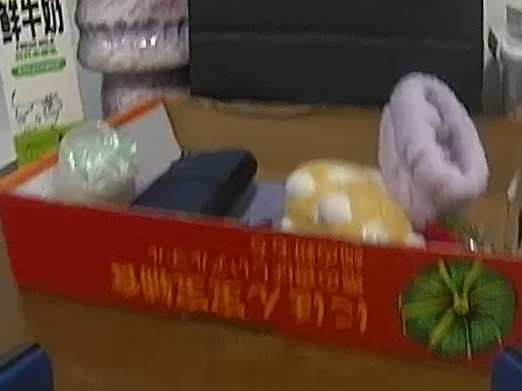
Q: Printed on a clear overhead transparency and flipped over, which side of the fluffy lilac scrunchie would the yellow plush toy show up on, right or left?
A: Right.
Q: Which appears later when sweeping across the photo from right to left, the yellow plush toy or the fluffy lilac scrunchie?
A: The yellow plush toy.
